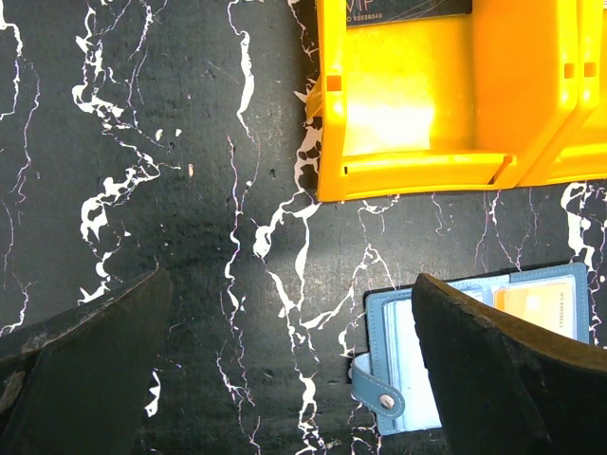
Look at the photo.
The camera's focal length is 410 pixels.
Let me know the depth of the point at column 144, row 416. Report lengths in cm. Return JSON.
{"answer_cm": 27.0}
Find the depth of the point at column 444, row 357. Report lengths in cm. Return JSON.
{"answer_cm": 11.8}
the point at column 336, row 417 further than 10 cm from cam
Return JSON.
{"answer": true}
